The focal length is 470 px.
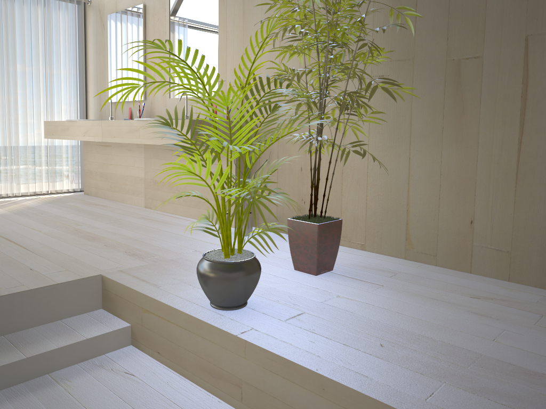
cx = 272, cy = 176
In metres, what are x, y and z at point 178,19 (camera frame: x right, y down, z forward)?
(-0.80, -1.32, 3.99)

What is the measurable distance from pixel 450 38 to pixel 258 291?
1.59 meters

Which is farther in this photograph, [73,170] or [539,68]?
[73,170]

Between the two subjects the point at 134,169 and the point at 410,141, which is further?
the point at 134,169

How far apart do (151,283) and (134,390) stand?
20.2 inches

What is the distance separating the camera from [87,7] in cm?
508

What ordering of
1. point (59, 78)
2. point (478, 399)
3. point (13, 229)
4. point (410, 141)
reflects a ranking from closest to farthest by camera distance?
point (478, 399) → point (410, 141) → point (13, 229) → point (59, 78)

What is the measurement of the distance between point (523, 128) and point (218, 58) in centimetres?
226

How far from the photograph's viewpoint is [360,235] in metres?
2.86

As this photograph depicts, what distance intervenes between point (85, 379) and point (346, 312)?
1045 millimetres

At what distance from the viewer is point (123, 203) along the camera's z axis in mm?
4492

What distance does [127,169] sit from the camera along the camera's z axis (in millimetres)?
4428

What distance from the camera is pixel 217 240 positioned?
3041mm

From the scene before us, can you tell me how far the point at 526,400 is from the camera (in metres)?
1.25

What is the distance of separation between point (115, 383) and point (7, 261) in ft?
3.62

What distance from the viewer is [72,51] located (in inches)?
196

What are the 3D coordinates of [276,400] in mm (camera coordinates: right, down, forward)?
(13, 714, 1503)

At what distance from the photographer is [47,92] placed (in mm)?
4846

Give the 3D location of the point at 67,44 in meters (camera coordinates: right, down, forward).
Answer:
(-2.14, -1.38, 4.92)

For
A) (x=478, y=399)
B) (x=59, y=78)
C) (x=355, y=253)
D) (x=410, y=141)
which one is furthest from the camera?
(x=59, y=78)

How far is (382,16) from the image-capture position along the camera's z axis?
2674 mm

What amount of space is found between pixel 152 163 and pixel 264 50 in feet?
4.94

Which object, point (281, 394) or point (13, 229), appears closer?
point (281, 394)
